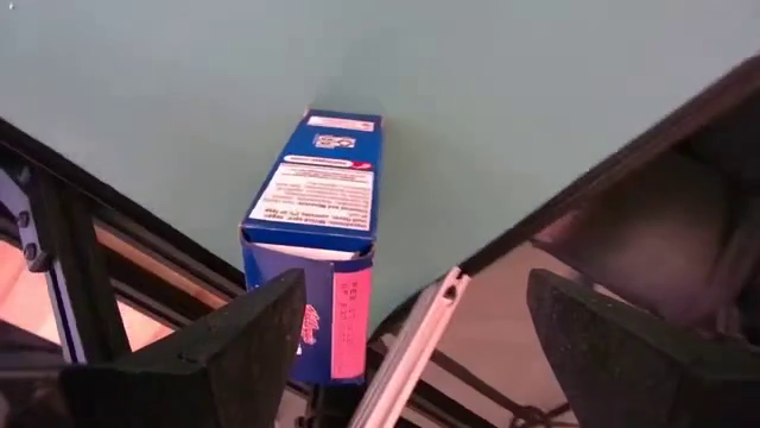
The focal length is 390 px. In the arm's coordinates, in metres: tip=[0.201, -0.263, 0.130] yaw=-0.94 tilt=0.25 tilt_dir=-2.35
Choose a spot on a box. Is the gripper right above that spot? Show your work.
Box: pixel (310, 224)
Going straight down, the gripper lands at: (392, 123)
Gap right in the picture ~ -0.032 m
Gap up in the picture ~ 0.010 m, ignoring height (the point only appears below the landing spot because of the viewpoint)
Picture right, in the arm's axes = (cos(yaw), sin(yaw)) = (cos(-0.94), sin(-0.94)) = (0.590, -0.808)
Picture up, in the arm's axes = (-sin(yaw), cos(yaw)) = (0.808, 0.590)
Move = gap right * picture right + gap up * picture up = -0.032 * (0.590, -0.808) + 0.010 * (0.808, 0.590) = (-0.011, 0.032) m
New position = tip + move = (0.201, -0.263) + (-0.011, 0.032) = (0.190, -0.231) m
Length of the move = sqrt((-0.011)**2 + 0.032**2) = 0.034 m
Lined up (within 0.02 m)? 0.034 >= 0.02, so no
